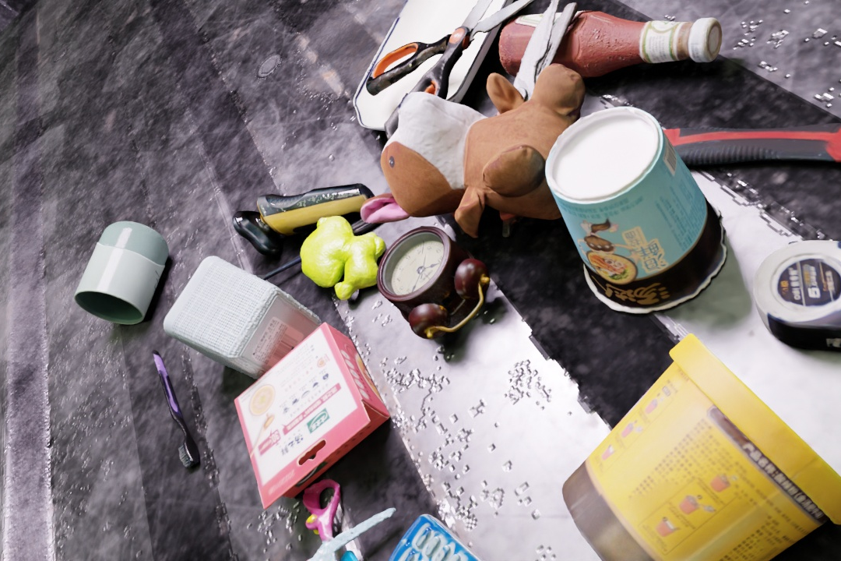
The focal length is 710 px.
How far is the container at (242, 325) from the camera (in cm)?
69.0
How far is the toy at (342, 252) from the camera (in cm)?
70.5
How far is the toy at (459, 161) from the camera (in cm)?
58.5
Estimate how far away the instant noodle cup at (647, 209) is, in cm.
50.0
